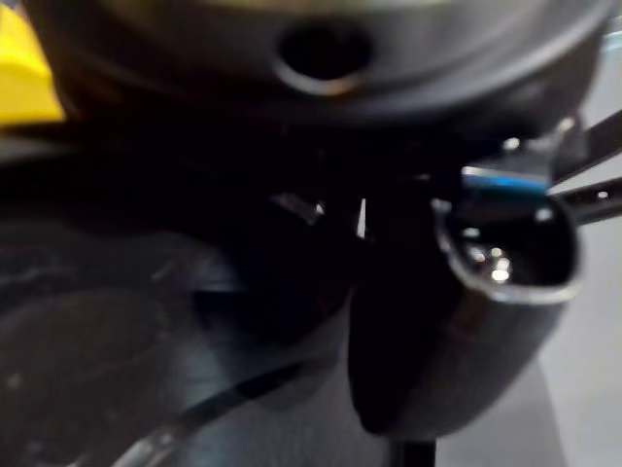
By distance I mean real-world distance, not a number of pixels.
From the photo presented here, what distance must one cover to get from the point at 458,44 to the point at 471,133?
0.039 feet

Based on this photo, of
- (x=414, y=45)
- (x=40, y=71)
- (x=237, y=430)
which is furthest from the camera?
(x=40, y=71)

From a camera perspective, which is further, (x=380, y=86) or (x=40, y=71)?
(x=40, y=71)

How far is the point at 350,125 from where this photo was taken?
0.045 meters

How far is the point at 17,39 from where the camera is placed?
0.329 feet

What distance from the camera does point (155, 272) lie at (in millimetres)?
53

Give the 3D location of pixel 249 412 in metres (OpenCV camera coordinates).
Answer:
(-0.016, 0.034, 0.062)

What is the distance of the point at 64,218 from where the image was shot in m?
0.045

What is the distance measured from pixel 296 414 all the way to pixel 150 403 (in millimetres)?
33

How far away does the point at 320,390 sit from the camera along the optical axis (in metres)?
0.074

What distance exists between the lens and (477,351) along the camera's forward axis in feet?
0.123

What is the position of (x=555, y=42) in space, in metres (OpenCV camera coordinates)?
(0.031, -0.029, 0.040)

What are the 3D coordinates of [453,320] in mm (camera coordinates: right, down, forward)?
(16, 9, 37)

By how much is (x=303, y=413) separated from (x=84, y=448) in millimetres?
43

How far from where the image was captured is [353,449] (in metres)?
0.085

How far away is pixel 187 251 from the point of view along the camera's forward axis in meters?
0.057

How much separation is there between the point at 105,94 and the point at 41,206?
0.020 m

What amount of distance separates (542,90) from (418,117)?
0.060 ft

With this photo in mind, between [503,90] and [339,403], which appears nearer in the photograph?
[503,90]

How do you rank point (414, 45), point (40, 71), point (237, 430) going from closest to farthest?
point (414, 45) → point (237, 430) → point (40, 71)

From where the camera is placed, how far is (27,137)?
45 millimetres
